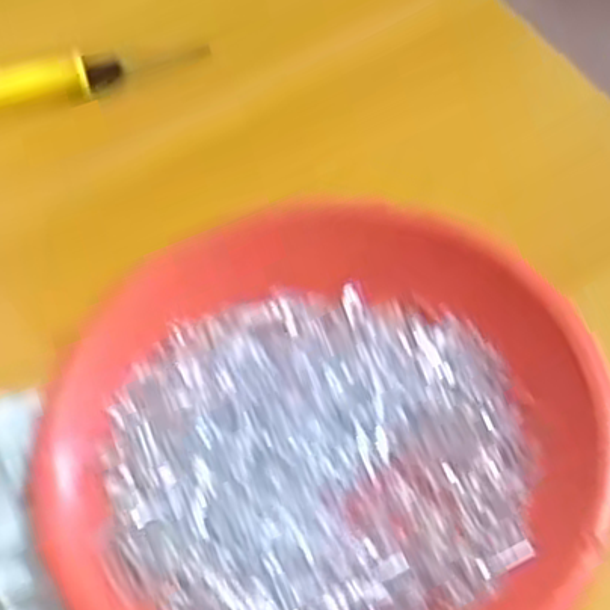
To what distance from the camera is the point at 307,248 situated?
1.381 feet

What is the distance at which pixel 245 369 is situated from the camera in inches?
15.37

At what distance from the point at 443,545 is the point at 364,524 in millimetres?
27

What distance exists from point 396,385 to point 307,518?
59mm

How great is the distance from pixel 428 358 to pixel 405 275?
3.6cm

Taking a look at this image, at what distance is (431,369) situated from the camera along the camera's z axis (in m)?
0.39

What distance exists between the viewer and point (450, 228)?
1.313 ft

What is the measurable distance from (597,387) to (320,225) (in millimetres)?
124

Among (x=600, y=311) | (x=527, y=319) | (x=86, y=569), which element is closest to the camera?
(x=86, y=569)

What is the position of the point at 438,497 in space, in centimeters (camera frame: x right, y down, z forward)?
(4.6, 6.6, 36.7)

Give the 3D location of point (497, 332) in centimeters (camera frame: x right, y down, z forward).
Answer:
(7.1, 1.0, 39.1)

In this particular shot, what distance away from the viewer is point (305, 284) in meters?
0.42

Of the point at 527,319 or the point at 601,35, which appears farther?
the point at 601,35

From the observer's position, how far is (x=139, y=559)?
0.35 metres

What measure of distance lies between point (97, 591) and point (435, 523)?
11.2 cm

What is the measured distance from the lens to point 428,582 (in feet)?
1.15

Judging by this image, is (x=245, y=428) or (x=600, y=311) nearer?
(x=245, y=428)

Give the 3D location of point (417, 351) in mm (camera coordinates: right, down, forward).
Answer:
(42, 17, 394)

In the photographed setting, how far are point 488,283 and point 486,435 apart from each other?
0.186ft

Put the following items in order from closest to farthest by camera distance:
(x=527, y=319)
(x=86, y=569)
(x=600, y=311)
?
(x=86, y=569), (x=527, y=319), (x=600, y=311)

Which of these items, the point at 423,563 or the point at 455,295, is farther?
the point at 455,295

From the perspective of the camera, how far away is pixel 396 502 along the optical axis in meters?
0.37

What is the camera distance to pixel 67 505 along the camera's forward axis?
359 mm
